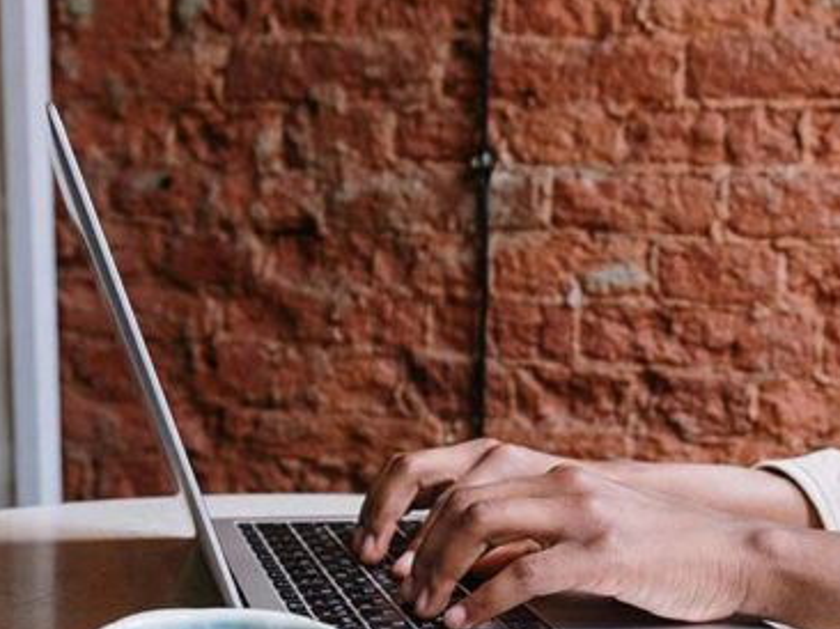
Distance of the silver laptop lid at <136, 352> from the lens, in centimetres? approximately 101.1 centimetres
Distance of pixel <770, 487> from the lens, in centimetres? approximately 121.0 centimetres
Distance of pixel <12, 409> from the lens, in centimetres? approximately 147.3 centimetres
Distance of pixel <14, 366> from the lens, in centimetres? approximately 146.7 centimetres
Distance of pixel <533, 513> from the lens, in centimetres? approximately 99.4 centimetres
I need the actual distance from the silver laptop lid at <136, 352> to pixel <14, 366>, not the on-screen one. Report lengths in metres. approximately 0.483 metres
